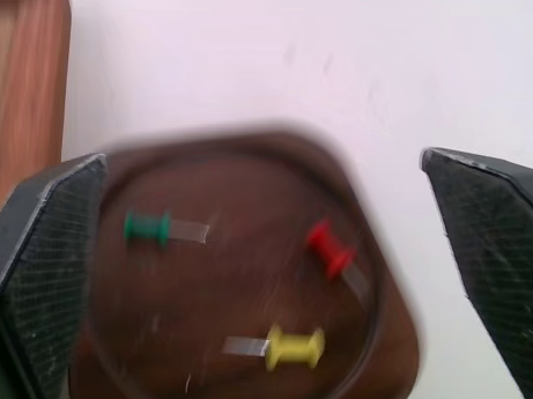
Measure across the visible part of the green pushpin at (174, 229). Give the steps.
Actual span: about 2.4 cm
Endpoints: (124, 228), (207, 231)
Span in the image = sqrt((207 - 124)^2 + (231 - 228)^2) = 83 px
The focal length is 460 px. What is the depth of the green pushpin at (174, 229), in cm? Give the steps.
Depth = focal length * actual span / span in the image = 460 * 2.4 / 83 = 13.3 cm
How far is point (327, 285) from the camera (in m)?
0.13
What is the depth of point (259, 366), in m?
0.11
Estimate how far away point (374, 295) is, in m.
0.13
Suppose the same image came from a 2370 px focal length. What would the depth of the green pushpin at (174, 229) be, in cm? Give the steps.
Depth = focal length * actual span / span in the image = 2370 * 2.4 / 83 = 68.5 cm
